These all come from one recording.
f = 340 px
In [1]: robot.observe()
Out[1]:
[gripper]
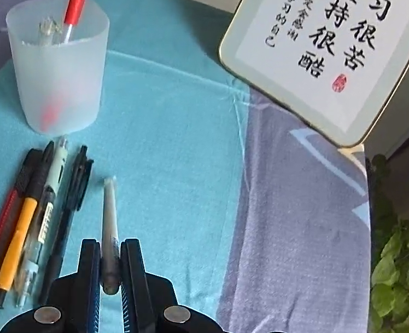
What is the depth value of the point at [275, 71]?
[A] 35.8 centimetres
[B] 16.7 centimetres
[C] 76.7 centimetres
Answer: A
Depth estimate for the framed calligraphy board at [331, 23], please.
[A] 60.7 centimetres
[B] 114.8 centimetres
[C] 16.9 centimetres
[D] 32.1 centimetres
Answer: D
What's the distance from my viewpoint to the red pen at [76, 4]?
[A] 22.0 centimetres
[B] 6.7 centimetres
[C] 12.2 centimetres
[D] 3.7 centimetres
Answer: A
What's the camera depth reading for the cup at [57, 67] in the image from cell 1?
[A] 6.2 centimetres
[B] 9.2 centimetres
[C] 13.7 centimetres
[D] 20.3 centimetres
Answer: D
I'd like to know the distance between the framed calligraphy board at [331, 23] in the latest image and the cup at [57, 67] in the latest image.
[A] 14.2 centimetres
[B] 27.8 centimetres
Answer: B
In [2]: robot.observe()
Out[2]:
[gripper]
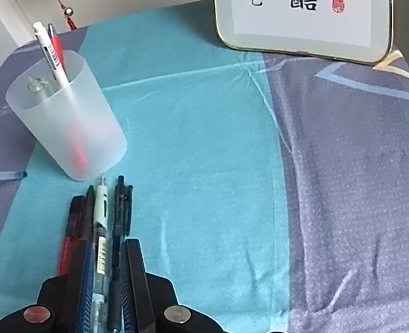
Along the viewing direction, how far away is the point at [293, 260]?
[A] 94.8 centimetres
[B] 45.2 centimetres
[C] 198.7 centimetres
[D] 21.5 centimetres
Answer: D
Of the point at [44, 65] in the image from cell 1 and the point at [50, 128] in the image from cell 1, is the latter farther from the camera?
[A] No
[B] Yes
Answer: B
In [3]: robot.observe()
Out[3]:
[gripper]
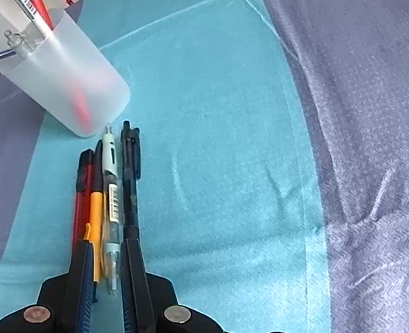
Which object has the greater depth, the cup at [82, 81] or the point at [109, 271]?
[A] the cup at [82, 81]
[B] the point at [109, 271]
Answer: A
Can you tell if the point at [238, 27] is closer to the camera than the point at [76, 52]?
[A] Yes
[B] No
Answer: B
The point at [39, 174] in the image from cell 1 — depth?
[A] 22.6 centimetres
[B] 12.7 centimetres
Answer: A
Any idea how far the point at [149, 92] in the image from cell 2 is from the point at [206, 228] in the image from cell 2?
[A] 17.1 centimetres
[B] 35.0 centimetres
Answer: A
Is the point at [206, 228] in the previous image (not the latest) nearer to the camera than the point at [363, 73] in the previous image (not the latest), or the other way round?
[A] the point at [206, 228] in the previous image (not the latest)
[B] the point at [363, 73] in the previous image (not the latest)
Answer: A
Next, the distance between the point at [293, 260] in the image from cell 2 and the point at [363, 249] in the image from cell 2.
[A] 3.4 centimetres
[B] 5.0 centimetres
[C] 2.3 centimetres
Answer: B
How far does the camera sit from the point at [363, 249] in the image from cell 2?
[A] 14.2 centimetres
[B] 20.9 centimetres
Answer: B
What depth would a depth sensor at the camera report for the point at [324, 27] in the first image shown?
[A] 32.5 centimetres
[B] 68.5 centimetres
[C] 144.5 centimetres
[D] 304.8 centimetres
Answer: A
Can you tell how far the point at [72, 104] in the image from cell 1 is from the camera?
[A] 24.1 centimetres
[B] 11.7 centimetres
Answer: A
